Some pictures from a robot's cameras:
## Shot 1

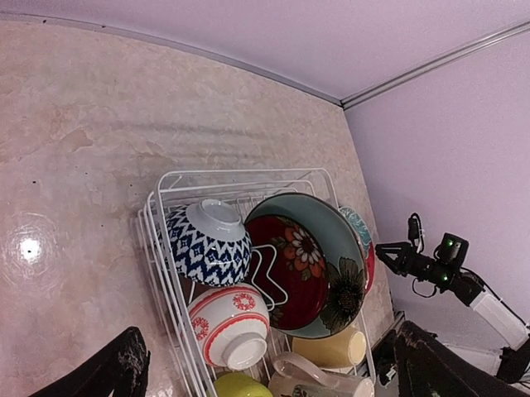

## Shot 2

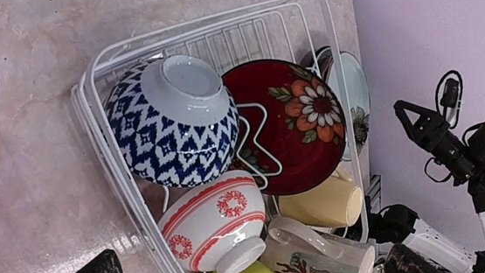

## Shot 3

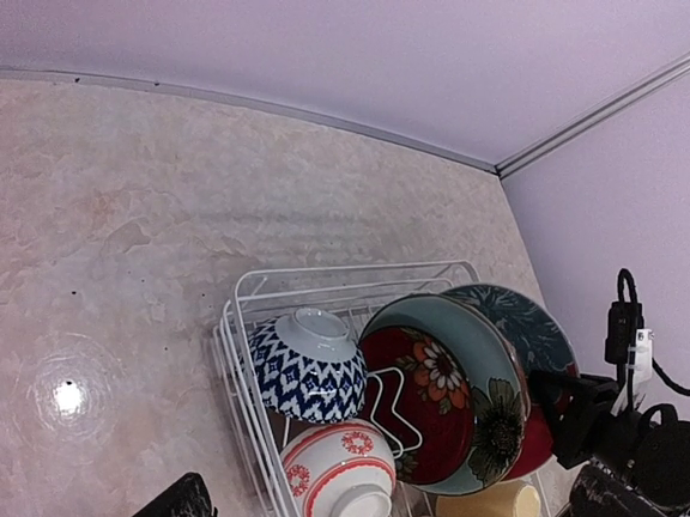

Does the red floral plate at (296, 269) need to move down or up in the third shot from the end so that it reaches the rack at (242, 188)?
Up
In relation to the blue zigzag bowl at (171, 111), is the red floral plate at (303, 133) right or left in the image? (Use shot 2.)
Right
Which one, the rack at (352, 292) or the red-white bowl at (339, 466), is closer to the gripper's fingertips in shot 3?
The red-white bowl
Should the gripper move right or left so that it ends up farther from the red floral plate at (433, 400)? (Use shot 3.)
Left
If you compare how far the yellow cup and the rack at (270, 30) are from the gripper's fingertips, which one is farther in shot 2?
The rack
